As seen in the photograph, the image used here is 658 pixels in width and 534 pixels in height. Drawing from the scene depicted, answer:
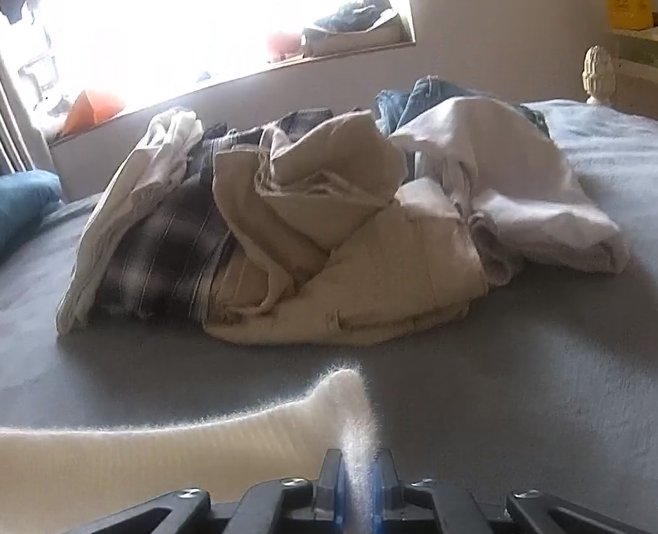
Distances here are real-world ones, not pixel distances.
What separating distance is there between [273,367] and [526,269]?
229mm

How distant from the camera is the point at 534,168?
0.457 meters

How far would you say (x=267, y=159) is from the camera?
37.9 cm

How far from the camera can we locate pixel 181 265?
1.396 ft

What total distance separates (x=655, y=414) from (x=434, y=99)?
44.3cm

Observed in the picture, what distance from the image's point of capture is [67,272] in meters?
0.675

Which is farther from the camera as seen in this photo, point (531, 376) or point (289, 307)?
point (289, 307)

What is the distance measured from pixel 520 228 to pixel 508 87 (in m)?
1.492

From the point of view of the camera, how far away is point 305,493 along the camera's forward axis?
0.092 m

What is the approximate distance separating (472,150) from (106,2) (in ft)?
7.891

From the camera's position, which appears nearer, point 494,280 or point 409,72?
point 494,280

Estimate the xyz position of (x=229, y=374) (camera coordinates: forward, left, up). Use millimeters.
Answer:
(359, 78, -81)

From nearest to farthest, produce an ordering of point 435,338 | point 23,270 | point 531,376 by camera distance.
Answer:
point 531,376 → point 435,338 → point 23,270

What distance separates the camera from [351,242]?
0.369 meters

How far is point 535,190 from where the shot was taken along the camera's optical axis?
0.440 meters

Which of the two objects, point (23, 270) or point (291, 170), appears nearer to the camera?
point (291, 170)

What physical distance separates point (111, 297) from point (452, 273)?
1.050ft

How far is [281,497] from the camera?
8.6 cm

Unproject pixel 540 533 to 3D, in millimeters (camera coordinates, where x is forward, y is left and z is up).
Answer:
(63, -34, -42)

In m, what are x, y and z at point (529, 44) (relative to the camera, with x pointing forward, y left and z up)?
(1.516, -0.706, 0.849)

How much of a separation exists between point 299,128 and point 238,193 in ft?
0.452

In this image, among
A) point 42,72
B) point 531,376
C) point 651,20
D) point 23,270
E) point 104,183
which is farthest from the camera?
point 42,72

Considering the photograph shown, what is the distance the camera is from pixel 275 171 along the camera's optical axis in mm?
347
